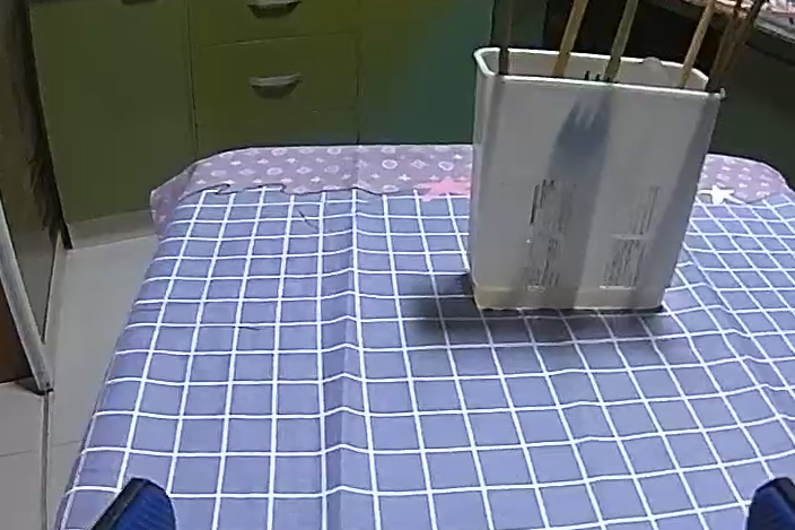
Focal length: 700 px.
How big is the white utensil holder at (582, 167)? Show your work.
Actual span ≈ 16.4 cm
Edges: (590, 309), (599, 54)
Apparent span = sqrt((599 - 590)^2 + (309 - 54)^2) = 255 px
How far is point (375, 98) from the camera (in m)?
1.878
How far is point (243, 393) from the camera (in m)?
0.368
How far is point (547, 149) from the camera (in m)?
0.381
